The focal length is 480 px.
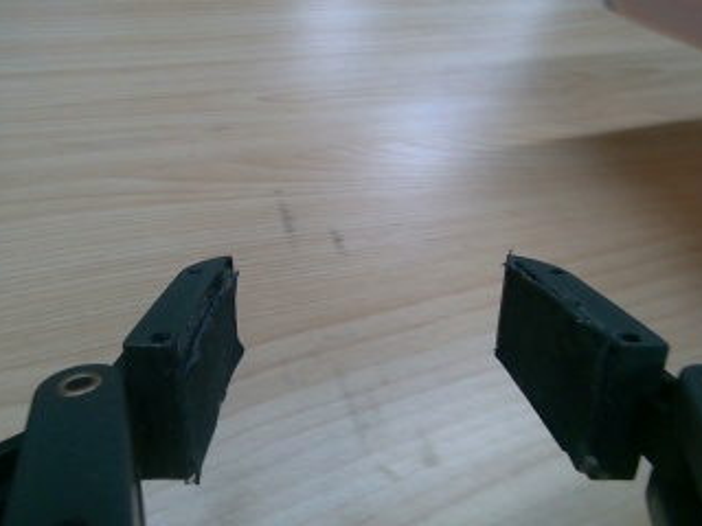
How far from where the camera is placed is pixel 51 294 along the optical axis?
184mm

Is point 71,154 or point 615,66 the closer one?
point 71,154

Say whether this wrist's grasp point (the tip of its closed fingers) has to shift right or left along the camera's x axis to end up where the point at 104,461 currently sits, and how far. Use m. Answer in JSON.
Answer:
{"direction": "left", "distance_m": 0.029}

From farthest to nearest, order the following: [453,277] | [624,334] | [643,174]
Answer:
[643,174] → [453,277] → [624,334]

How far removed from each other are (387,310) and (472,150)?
5.36 inches

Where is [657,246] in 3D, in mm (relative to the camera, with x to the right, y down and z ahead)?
(162, -9, 263)

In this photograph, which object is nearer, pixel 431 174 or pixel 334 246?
pixel 334 246

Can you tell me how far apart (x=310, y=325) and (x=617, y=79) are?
0.34 meters

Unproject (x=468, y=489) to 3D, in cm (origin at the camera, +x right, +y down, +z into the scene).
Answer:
(4.0, 7.7, 16.4)

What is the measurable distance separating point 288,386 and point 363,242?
8.2 cm

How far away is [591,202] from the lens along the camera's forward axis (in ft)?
0.91

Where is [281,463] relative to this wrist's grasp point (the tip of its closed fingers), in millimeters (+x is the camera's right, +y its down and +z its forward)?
(-25, 60, 44)

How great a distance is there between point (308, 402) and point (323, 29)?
0.30 m

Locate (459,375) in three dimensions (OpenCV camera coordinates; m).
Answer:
(0.042, 0.045, 0.191)

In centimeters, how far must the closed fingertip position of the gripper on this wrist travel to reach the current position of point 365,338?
8.4

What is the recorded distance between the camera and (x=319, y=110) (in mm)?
292

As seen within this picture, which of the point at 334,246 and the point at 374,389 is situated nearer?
the point at 374,389

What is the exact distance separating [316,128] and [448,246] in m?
0.11

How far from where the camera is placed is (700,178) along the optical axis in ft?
1.04

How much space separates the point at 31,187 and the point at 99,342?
0.10 m

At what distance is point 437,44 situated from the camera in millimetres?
374

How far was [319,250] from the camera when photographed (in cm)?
22.1

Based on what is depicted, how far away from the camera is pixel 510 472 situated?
6.70 inches

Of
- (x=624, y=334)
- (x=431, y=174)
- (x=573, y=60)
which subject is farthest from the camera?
(x=573, y=60)

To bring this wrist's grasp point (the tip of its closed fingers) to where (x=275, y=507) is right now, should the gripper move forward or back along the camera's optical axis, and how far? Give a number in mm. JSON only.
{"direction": "forward", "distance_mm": 36}

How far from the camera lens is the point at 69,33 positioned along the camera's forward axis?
312mm

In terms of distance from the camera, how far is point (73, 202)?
0.708 feet
